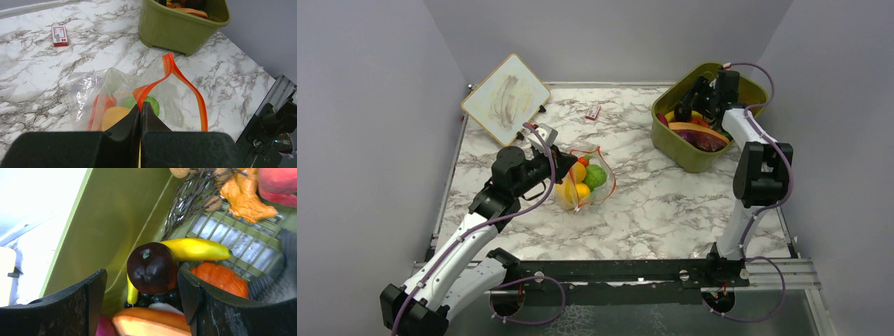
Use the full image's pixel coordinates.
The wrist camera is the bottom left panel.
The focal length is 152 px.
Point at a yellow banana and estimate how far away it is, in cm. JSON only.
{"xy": [196, 249], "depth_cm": 18.8}
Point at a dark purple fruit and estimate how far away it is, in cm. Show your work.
Location: (151, 267)
Opposite edges: (143, 245), (161, 293)
Span in pixels = √((161 - 143)² + (293 - 245)²) = 51 px
Physical span ≈ 6.1 cm
Depth = focal length · physical span / span in pixels = 152 · 6.1 / 51 = 18.2 cm
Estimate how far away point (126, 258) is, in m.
0.235
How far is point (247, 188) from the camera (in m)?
0.175
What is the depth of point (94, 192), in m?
0.137
